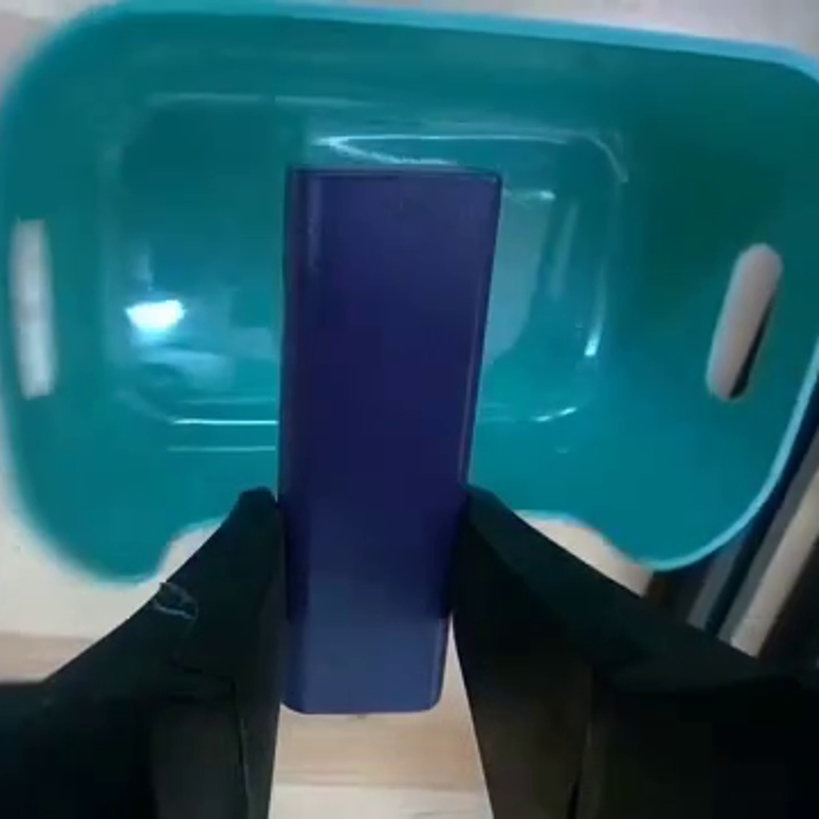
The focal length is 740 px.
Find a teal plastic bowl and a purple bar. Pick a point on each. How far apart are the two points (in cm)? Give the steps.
Teal plastic bowl: at (672, 146), depth: about 17.2 cm
Purple bar: at (390, 228), depth: about 8.5 cm
Offset in the image plane: about 8.6 cm
Depth offset = 17.2 - 8.5 = 8.7 cm
Straight-line distance = sqrt(offset in the image plane^2 + depth offset^2) = sqrt(8.6^2 + 8.7^2) = 12.2 cm
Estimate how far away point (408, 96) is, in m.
0.17
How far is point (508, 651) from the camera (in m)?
0.08
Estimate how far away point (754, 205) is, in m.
0.16
